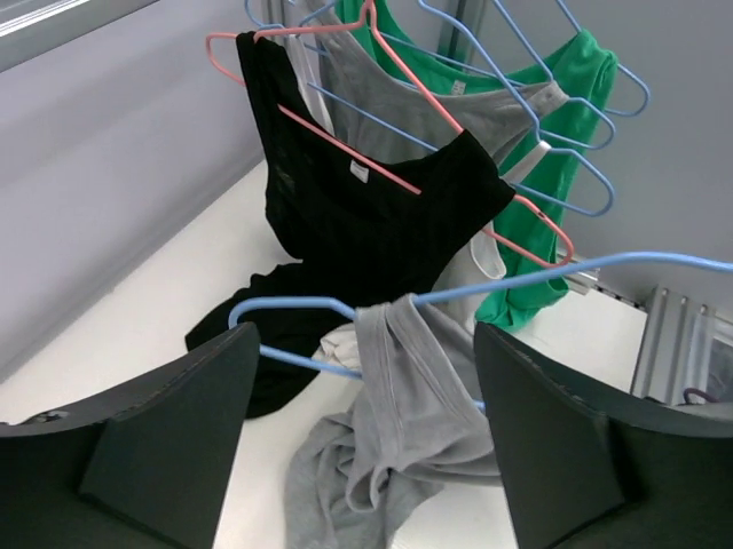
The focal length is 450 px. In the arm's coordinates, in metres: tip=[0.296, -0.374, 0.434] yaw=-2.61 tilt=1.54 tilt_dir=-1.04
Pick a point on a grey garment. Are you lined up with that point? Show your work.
Grey garment: at (420, 372)
Spot straight below the gripper: (351, 530)
Error right in the picture ≈ 0.032 m
Error up in the picture ≈ 0.027 m
Picture right, in the arm's axes = (cos(yaw), sin(yaw)) = (cos(-2.61), sin(-2.61)) = (-0.862, -0.507)
Picture up, in the arm's axes = (-sin(yaw), cos(yaw)) = (0.507, -0.862)
Move = error right * picture right + error up * picture up = 0.032 * (-0.862, -0.507) + 0.027 * (0.507, -0.862) = (-0.014, -0.039) m
Target = tip + move = (0.296, -0.374) + (-0.014, -0.039) = (0.282, -0.413) m
Length of the move = sqrt((-0.014)^2 + (-0.039)^2) = 0.041 m
Lined up (within 0.02 m)? 0.041 >= 0.02, so no
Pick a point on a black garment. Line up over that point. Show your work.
Black garment: at (375, 243)
Spot straight below the gripper: (351, 530)
Error right in the picture ≈ 0.018 m
Error up in the picture ≈ 0.253 m
Picture right, in the arm's axes = (cos(yaw), sin(yaw)) = (cos(-2.61), sin(-2.61)) = (-0.862, -0.507)
Picture up, in the arm's axes = (-sin(yaw), cos(yaw)) = (0.507, -0.862)
Move = error right * picture right + error up * picture up = 0.018 * (-0.862, -0.507) + 0.253 * (0.507, -0.862) = (0.113, -0.227) m
Target = tip + move = (0.296, -0.374) + (0.113, -0.227) = (0.409, -0.601) m
Length of the move = sqrt(0.113^2 + (-0.227)^2) = 0.254 m
Lined up before the move (within 0.02 m)? 0.254 >= 0.02, so no
